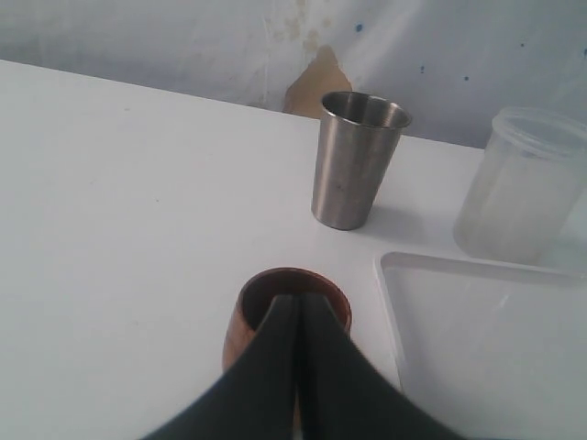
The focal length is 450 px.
### Would a 3cm slot accommodate the tumbler widthwise? True or false?
false

### Check the length of the tumbler. Use a full sentence.
The longest measurement of the tumbler is around 14.1cm.

### Between the frosted cup near [523, 189] and the tumbler near [355, 160], what's the distance? Use a full sentence.
The direct distance between the frosted cup and the tumbler works out to 15.6cm.

